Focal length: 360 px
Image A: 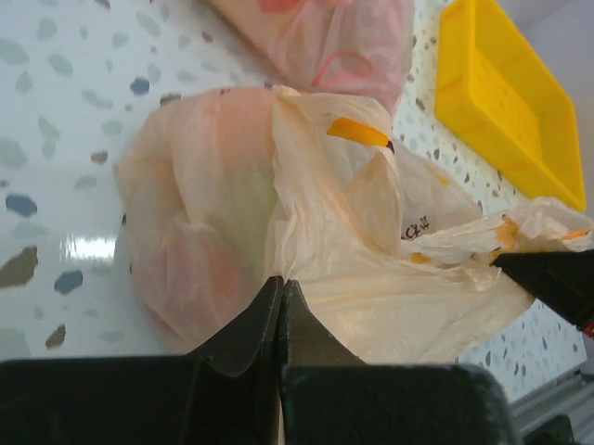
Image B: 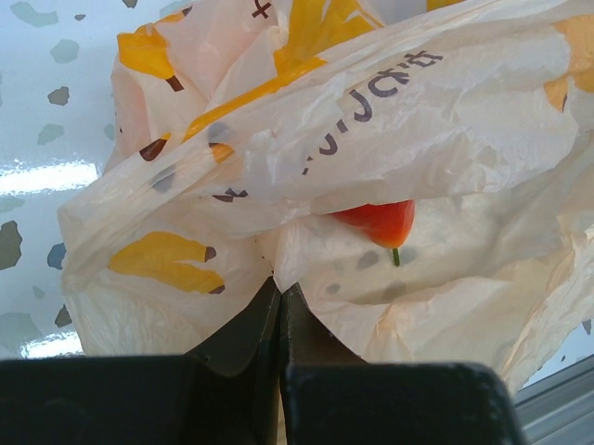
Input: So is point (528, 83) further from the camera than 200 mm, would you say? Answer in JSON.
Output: {"value": false}
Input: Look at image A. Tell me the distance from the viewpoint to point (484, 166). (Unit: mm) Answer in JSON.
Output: {"value_mm": 562}
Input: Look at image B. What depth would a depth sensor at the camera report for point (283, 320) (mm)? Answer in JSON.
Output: {"value_mm": 98}
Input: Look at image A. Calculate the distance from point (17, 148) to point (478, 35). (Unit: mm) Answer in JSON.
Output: {"value_mm": 672}
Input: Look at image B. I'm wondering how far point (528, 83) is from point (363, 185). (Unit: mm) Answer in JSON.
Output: {"value_mm": 61}
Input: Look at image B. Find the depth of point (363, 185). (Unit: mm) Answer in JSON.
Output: {"value_mm": 95}
